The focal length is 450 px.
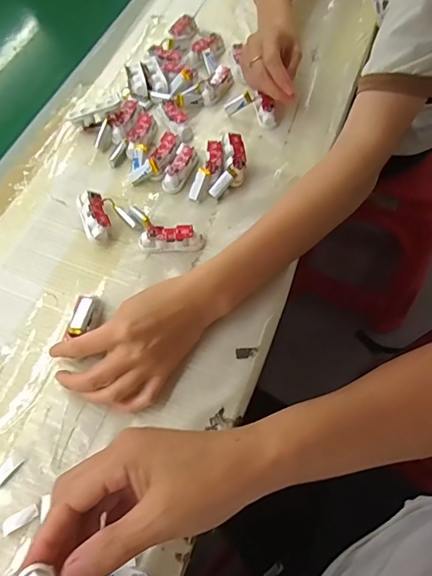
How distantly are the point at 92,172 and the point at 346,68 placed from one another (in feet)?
1.146

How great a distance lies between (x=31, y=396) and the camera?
14.81 inches

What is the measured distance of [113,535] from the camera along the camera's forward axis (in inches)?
9.40

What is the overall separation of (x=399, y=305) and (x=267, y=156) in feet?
2.722

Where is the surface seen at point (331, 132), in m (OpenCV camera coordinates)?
(0.135, -0.182, 0.523)

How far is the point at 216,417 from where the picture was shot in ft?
1.196

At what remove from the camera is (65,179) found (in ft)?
1.589

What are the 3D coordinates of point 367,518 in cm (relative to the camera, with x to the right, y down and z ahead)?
(23.5, 35.9, 69.7)

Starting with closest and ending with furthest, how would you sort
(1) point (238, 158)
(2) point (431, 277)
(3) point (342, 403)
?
1. (3) point (342, 403)
2. (1) point (238, 158)
3. (2) point (431, 277)

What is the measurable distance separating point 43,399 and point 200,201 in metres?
0.246

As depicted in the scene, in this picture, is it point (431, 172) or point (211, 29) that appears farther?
point (431, 172)

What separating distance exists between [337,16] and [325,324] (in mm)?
752

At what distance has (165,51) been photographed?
565 millimetres

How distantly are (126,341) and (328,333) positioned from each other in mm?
939

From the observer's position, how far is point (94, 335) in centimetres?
35.2

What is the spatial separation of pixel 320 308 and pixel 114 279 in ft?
2.835

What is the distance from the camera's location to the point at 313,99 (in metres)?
0.562

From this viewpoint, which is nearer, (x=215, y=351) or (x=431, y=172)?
(x=215, y=351)

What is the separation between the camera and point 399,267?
1101 mm

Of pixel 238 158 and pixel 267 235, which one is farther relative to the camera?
pixel 238 158

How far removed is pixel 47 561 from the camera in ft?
0.800

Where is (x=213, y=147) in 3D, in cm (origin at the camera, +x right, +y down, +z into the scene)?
(-0.3, -15.3, 48.5)

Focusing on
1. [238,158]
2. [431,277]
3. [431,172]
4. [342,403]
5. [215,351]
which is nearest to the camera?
[342,403]
